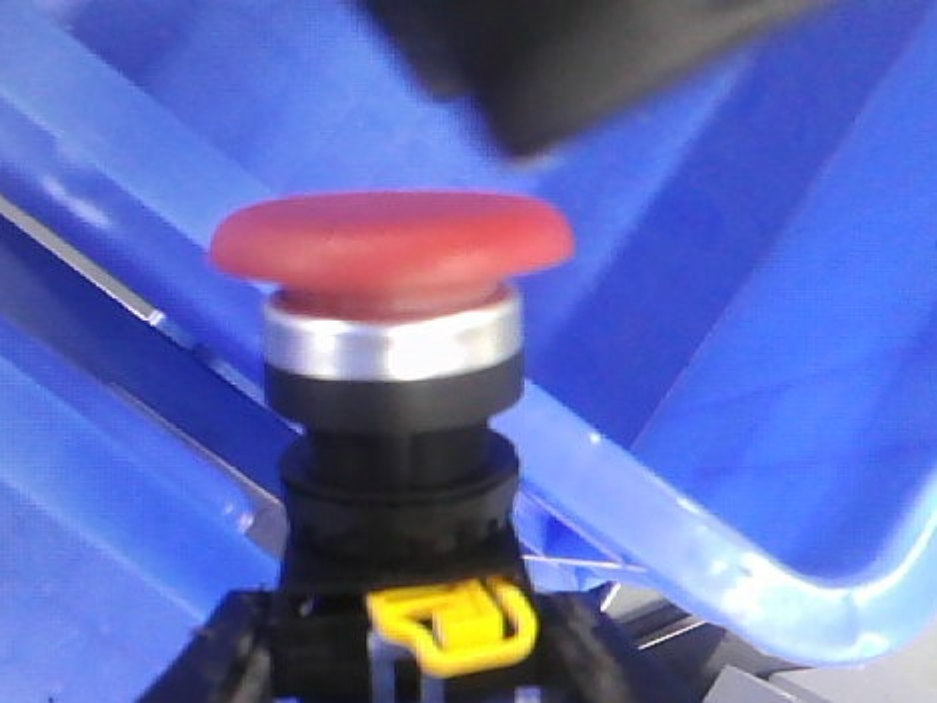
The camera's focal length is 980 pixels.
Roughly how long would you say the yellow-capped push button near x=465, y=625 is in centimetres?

1.7

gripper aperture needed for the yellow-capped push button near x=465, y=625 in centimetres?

1.1

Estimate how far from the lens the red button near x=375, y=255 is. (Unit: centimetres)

10.0

